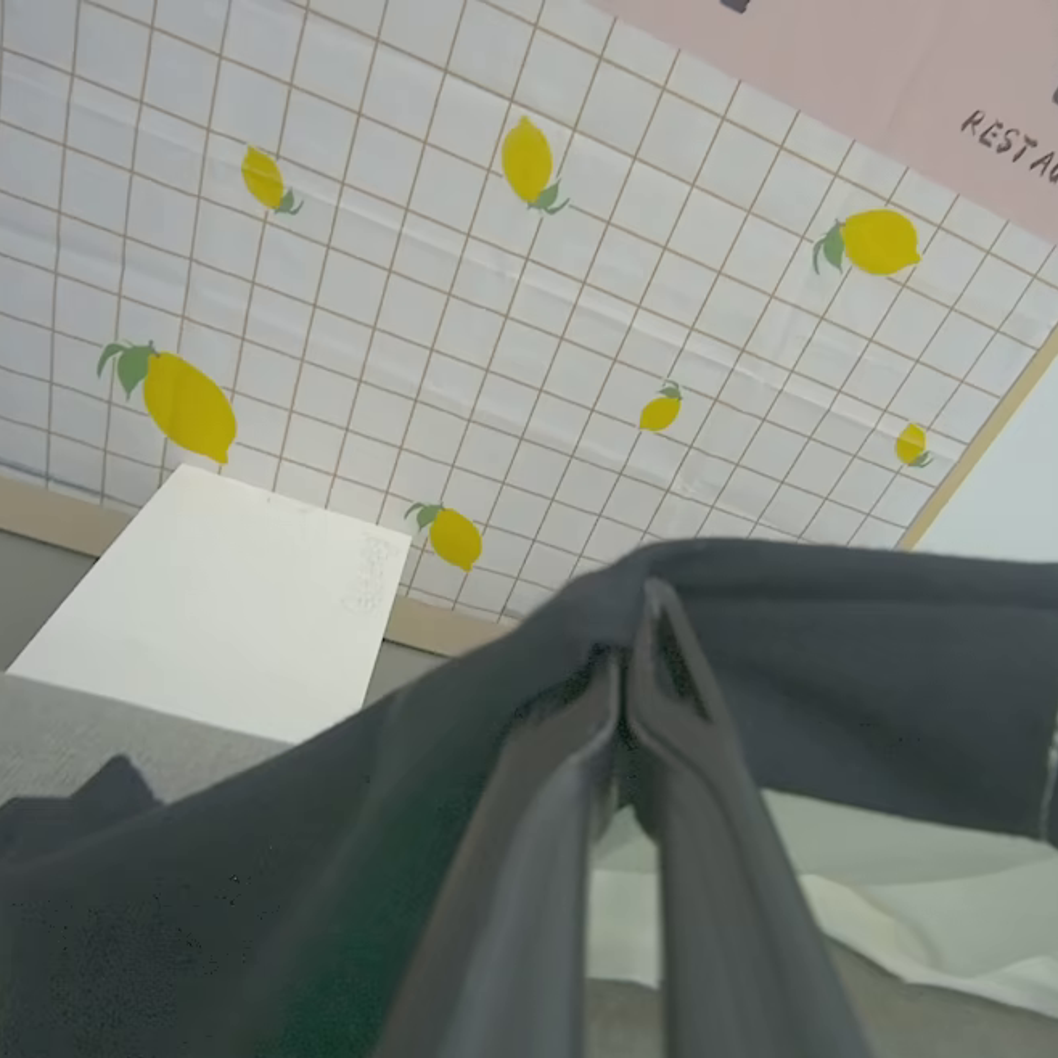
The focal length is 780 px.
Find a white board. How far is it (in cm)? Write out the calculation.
Pixel: (217, 594)
Edge pixels: (93, 564), (378, 652)
Size in pixels = sqrt((378 - 93)^2 + (652 - 564)^2) = 298 px
Physical size ≈ 22.6 cm
Distance = focal length * physical size / size in pixels = 780 * 22.6 / 298 = 59.2 cm
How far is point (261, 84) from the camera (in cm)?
55.0
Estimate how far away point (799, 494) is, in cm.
75.8
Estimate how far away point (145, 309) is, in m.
0.637
